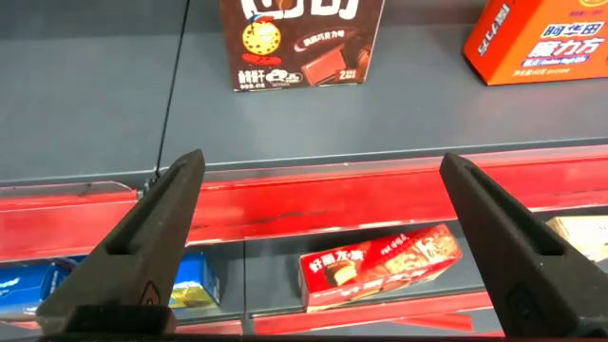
The estimate for the length of the red box near (381, 266) is two hundred thirty-nine millimetres.
Measured from the camera, the blue box near (190, 279) is four hundred twenty-nine millimetres away.
The distance from the red box near (381, 266) to the blue box near (190, 279) is two hundred seventy-two millimetres.
